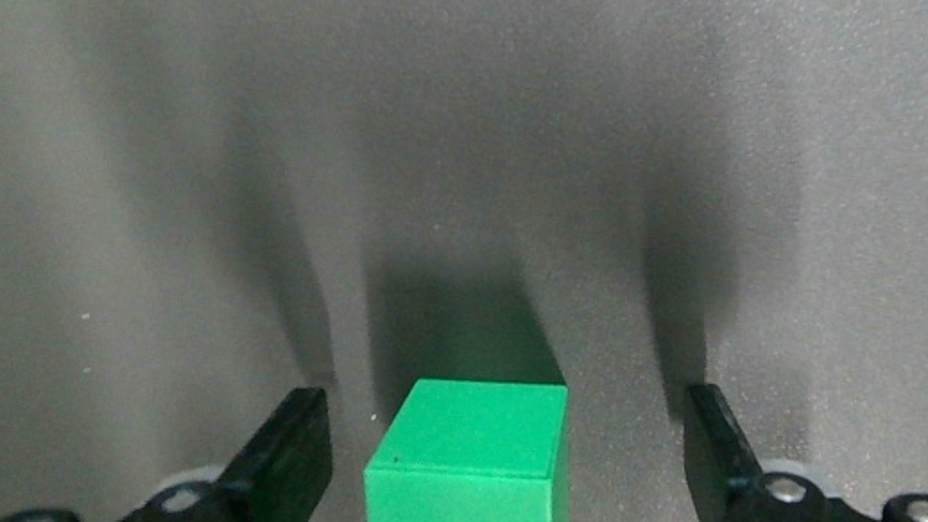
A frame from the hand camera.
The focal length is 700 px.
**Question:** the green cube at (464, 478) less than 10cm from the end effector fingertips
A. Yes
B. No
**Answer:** A

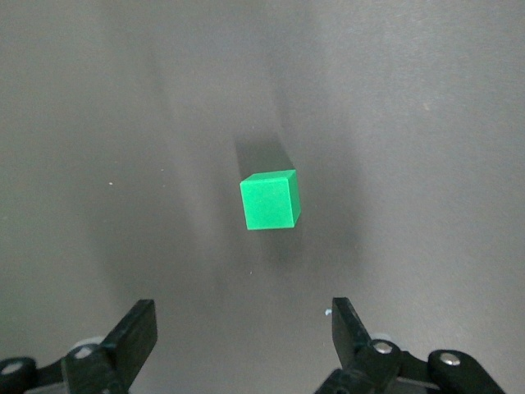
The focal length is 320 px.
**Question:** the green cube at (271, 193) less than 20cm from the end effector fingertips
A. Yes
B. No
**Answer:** A

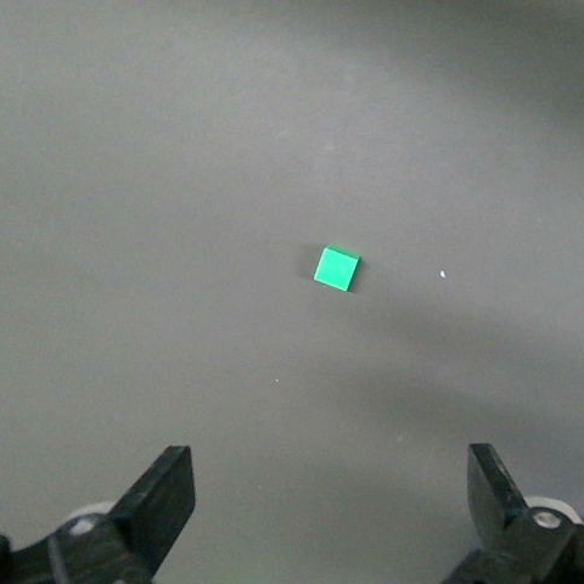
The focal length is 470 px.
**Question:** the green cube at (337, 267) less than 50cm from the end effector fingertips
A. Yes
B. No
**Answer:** A

